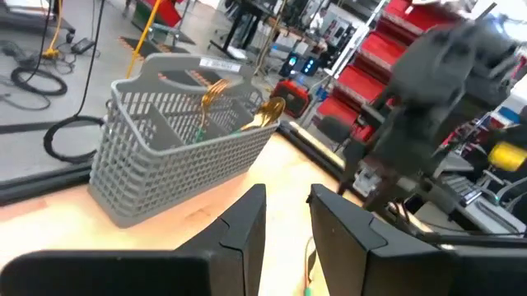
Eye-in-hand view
Q1. Would a 30 centimetres advance of the TCP along its approach vector fall short of the basket at pixel (156,167)? Format: JSON
A1. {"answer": false}

Q2. Is the basket at pixel (156,167) on the left or right of the gripper as seen in the photo? Format: JSON
A2. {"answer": "left"}

